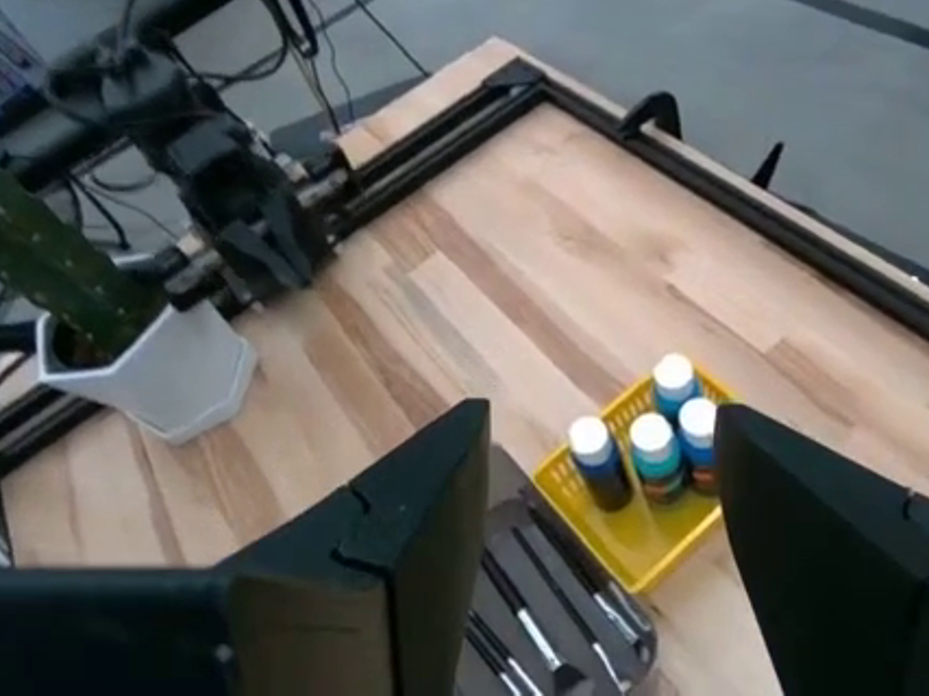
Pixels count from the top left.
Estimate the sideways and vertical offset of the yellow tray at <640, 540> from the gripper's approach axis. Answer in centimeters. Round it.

right 6 centimeters, then down 29 centimeters

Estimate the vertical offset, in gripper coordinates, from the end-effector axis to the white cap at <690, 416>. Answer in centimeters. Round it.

down 17 centimeters

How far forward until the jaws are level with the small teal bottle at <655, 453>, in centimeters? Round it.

30 centimeters

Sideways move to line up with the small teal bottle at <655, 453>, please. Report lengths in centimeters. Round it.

right 7 centimeters

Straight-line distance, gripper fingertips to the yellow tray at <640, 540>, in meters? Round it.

0.44 meters

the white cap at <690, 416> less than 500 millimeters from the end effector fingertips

yes

